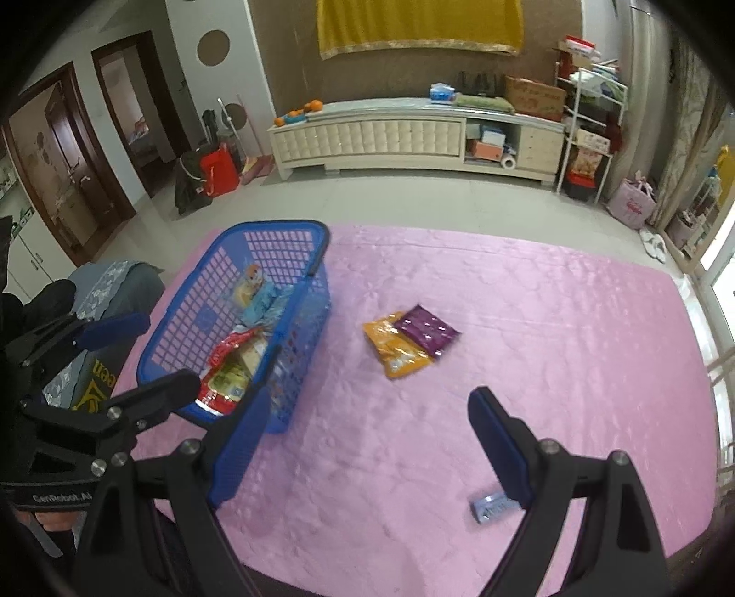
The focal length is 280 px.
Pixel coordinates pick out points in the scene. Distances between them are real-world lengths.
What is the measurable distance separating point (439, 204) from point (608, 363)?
3.565ft

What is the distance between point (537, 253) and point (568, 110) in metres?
1.254

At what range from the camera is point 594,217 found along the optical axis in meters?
1.092

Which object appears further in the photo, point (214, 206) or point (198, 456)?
point (214, 206)

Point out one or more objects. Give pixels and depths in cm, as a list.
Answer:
- small grey packet (494, 505): 21.4 cm
- blue basket (257, 294): 37.5 cm
- orange packet (396, 350): 33.6 cm

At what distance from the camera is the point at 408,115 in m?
1.130

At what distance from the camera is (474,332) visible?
34.6cm

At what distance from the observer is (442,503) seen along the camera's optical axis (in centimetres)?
23.1

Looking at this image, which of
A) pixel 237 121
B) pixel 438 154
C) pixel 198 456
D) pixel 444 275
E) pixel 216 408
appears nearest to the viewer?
pixel 198 456

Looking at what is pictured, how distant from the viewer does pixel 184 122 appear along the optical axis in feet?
6.510

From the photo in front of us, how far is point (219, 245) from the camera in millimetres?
338

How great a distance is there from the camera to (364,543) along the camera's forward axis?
21.3 cm

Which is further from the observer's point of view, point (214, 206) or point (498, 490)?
point (214, 206)

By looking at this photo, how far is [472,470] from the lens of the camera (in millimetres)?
248

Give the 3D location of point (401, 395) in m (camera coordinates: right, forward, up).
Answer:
(0.036, 0.309, -0.095)

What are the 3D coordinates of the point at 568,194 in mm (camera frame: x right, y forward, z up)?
(1110, 1188, 655)

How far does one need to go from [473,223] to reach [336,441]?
1.089 m

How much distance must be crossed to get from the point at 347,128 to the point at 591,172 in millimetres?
1359
